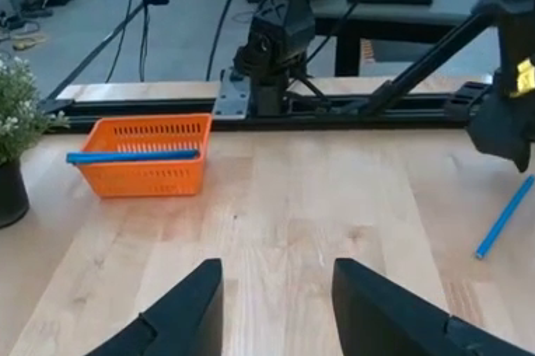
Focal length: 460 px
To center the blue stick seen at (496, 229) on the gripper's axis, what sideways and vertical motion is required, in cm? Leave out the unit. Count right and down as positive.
24.9, 12.6
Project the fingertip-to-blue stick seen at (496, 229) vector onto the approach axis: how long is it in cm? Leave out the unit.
32.6
